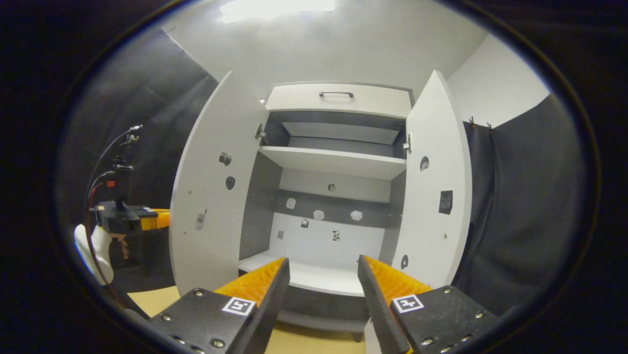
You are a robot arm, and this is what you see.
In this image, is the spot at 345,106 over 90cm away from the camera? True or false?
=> false
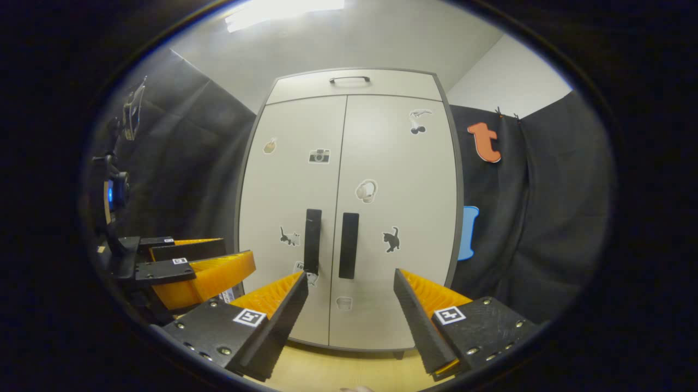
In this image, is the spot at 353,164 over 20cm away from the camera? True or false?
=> true
